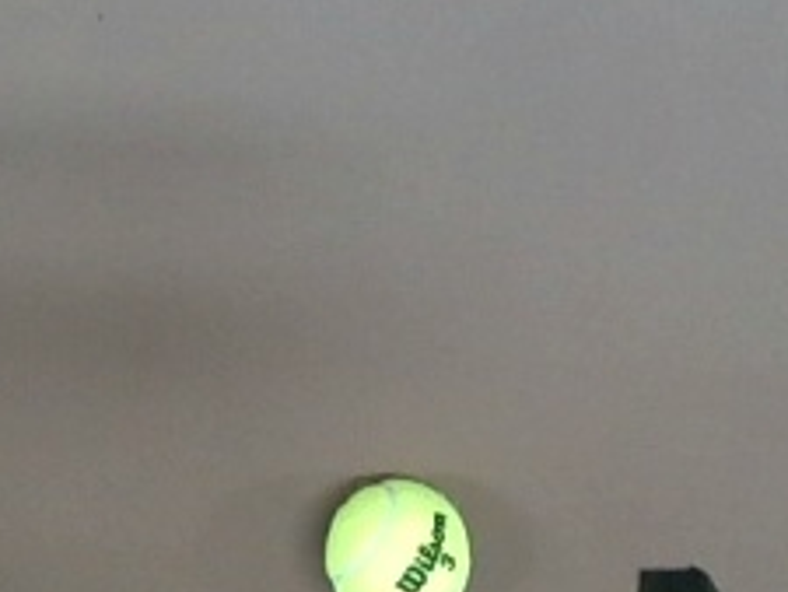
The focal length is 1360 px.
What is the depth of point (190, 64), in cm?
64.0
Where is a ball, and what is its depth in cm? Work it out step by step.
Location: (397, 558)
Opposite edges: (323, 556), (474, 556)
Size in pixels = 474 − 323 = 151 px
True size ≈ 7.0 cm
Distance = focal length × true size ÷ size in pixels = 1360 × 7.0 ÷ 151 = 63.0 cm
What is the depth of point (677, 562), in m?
0.677
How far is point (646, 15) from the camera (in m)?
0.636
